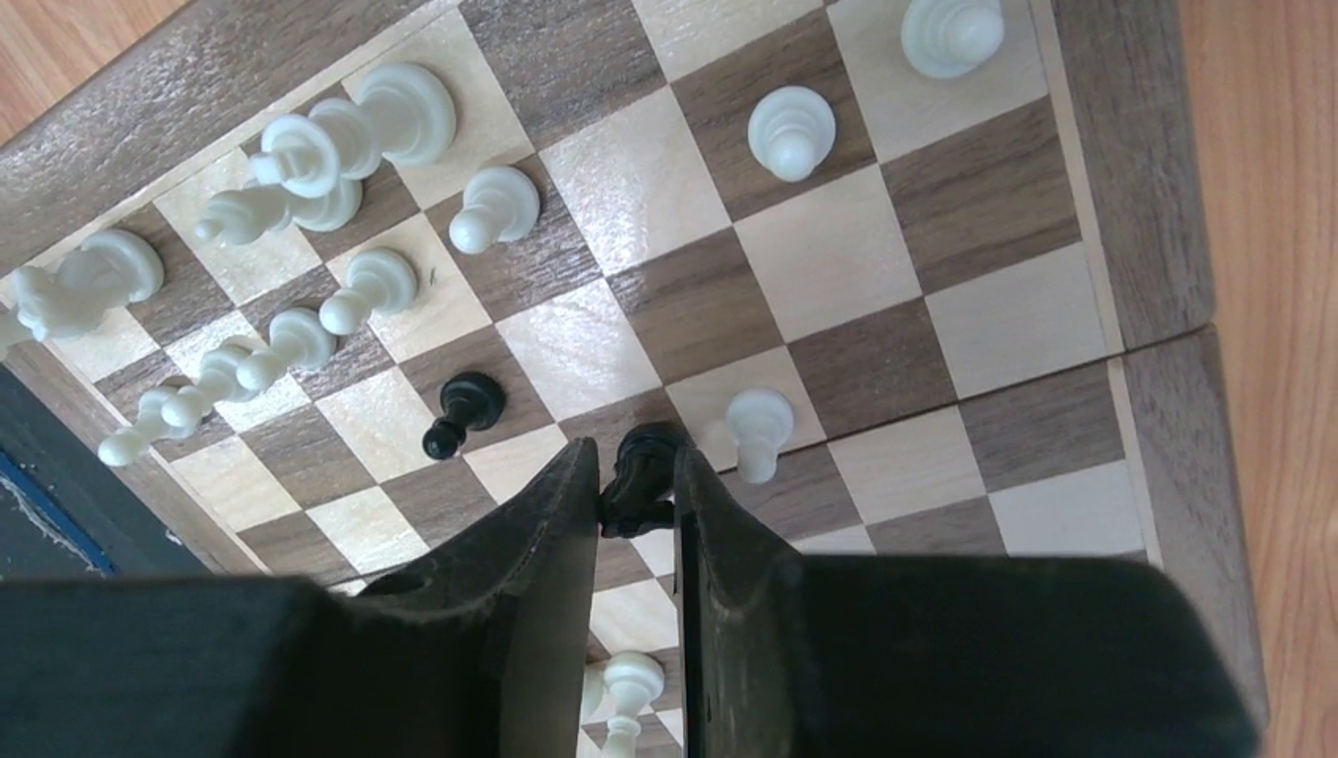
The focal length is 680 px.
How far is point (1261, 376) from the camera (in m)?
0.17
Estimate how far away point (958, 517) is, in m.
0.17
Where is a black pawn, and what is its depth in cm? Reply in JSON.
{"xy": [470, 394], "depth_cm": 16.5}
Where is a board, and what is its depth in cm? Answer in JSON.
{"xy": [950, 288], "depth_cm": 14.0}
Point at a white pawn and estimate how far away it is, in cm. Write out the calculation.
Location: (759, 417)
Opposite edges: (752, 389), (774, 473)
Size in the image = sqrt((774 - 752)^2 + (473 - 389)^2) = 87 px
True size ≈ 2.0 cm
Distance = focal length * true size / size in the image = 680 * 2.0 / 87 = 15.6 cm
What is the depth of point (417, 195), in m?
0.15
